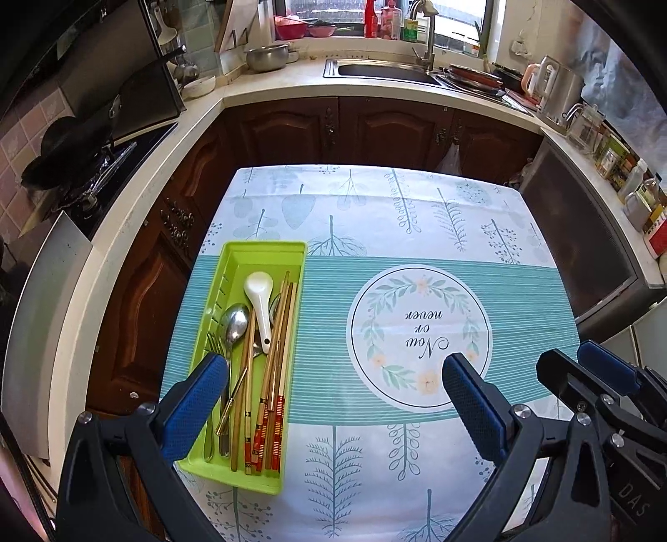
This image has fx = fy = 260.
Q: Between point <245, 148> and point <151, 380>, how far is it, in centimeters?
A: 74.2 centimeters
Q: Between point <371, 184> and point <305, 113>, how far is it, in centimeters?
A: 39.9 centimeters
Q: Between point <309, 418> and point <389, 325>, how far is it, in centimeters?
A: 15.3 centimeters
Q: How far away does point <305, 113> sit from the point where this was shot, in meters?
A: 0.646 meters
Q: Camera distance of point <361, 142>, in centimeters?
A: 74.3 centimeters
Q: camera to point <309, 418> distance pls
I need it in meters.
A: 0.265 meters
